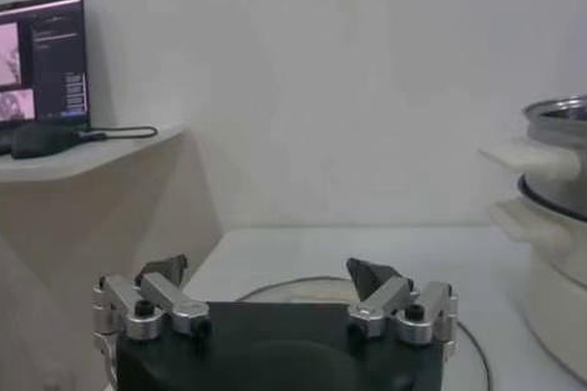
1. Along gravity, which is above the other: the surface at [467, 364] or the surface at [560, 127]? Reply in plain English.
It's the surface at [560, 127].
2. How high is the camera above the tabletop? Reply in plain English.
It's 29.4 centimetres up.
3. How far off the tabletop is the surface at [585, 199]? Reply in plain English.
It's 16.5 centimetres up.
